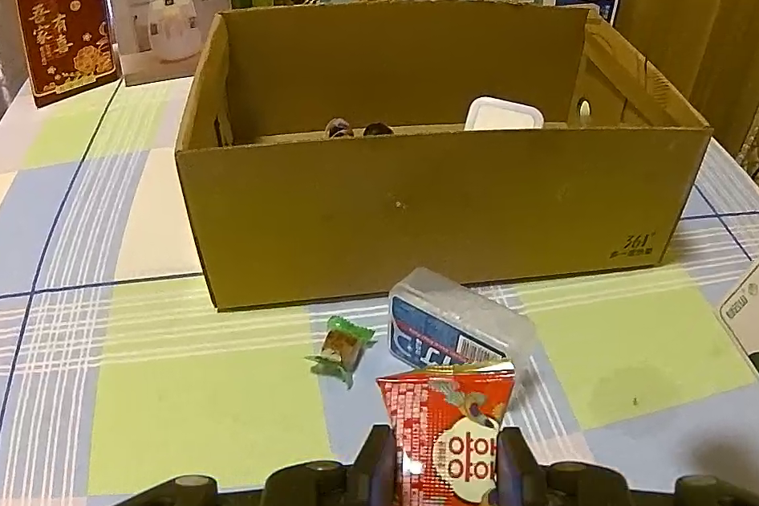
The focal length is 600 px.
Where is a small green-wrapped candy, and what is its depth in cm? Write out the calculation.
Pixel: (341, 348)
Opposite edges: (330, 376), (354, 323)
Span in the image = sqrt((354 - 330)^2 + (376 - 323)^2) = 58 px
Physical span ≈ 3.7 cm
Distance from the camera = focal length * physical span / span in the image = 600 * 3.7 / 58 = 38.3 cm
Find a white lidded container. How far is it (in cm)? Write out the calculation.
Pixel: (503, 112)
Opposite edges: (468, 113), (541, 113)
Span in the image = 541 - 468 = 73 px
Physical span ≈ 6.3 cm
Distance from the camera = focal length * physical span / span in the image = 600 * 6.3 / 73 = 51.8 cm
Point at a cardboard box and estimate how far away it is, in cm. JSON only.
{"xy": [433, 219], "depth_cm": 37.1}
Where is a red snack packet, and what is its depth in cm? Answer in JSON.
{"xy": [445, 468], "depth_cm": 15.1}
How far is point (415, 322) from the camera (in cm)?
34.7
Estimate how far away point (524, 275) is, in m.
0.433
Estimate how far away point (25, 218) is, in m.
0.434
